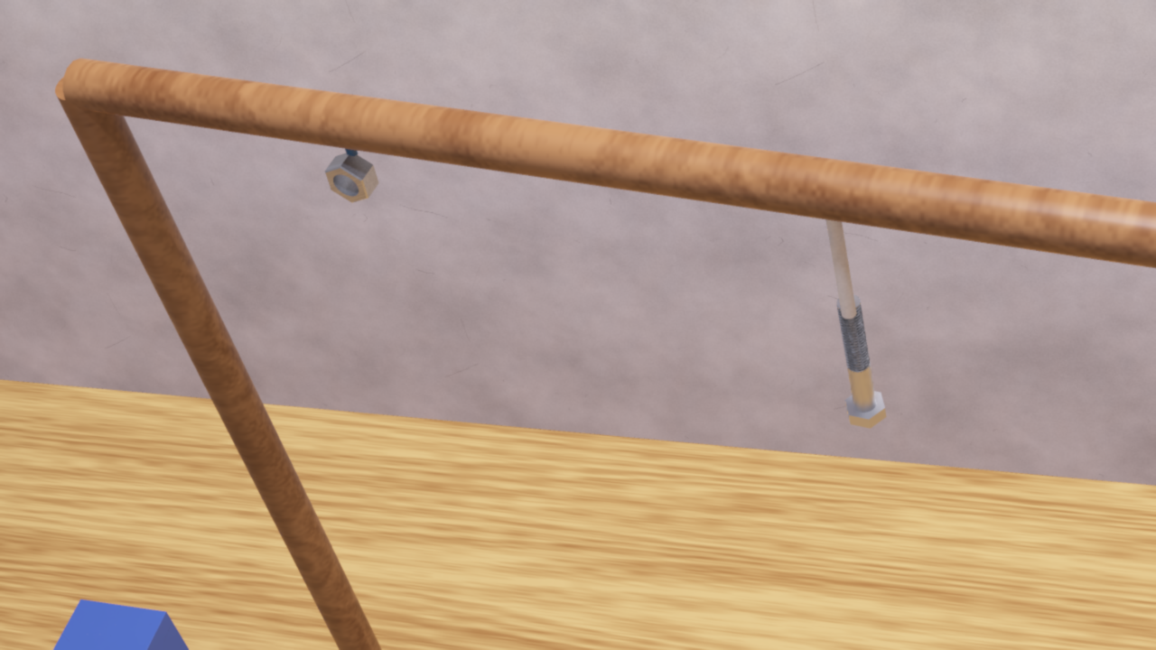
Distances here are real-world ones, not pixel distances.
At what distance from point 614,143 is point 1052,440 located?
733 mm

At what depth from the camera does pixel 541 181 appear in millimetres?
1044

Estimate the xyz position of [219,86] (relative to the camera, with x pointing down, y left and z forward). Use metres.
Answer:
(-0.052, 0.078, 0.437)

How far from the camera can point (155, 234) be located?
48.5 cm

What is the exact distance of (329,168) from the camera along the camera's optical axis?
1.430 ft

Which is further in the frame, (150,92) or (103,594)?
(103,594)

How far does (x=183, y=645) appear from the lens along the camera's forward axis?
830mm

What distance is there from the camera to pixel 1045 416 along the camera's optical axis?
42.04 inches

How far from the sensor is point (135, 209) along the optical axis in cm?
47.8

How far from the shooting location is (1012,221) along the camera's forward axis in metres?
0.362

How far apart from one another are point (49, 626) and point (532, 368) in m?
0.367

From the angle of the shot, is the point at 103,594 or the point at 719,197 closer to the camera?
the point at 719,197

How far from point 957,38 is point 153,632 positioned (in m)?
0.431

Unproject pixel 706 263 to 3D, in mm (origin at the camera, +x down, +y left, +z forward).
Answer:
(-32, -67, 1054)

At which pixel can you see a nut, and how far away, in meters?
(351, 177), 0.433 meters

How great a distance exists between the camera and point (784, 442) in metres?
1.148

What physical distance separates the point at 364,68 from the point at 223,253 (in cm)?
19.7

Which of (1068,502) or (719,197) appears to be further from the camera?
(1068,502)
